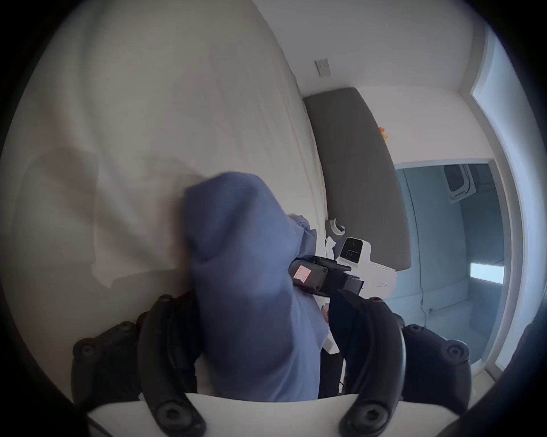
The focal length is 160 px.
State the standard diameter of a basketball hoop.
A standard basketball hoop is 18 inches, or about 46 cm, in diameter.
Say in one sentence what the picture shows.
A wide-angle view from a gripper shows blue fabric bunched up on a pale, sheet-covered surface that looks like a bed.
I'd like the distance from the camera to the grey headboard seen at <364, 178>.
0.866 meters
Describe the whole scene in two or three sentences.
A piece of blue cloth lies bunched on a pale sheet, close to the dark jaws of a gripper. Beyond it are a grey panel like a headboard, a black and white device, and a white wall. On the right, an opening or window shows a bluish area, and the view looks tilted and curved by the lens.
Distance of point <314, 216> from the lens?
0.440 meters
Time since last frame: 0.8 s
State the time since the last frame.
0.8 seconds
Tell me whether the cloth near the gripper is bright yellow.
No, the cloth near the gripper is blue.
